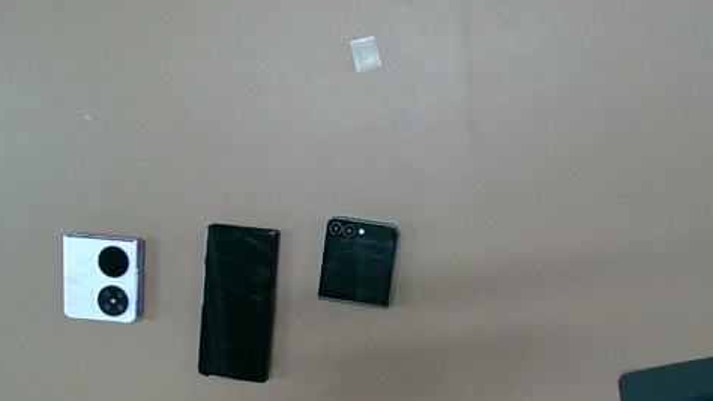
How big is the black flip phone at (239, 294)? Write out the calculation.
Real size ≈ 15.4 cm
Opposite edges: (233, 377), (244, 227)
Apparent size = √((244 - 233)² + (377 - 227)²) = 150 px
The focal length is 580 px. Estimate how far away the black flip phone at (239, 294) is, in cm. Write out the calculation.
Depth = focal length · real size / apparent size = 580 · 15.4 / 150 = 59.5 cm
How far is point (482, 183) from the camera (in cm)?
56.9
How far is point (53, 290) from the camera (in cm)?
59.5
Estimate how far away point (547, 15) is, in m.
0.545
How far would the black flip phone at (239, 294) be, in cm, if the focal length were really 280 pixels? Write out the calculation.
Depth = focal length · real size / apparent size = 280 · 15.4 / 150 = 28.7 cm
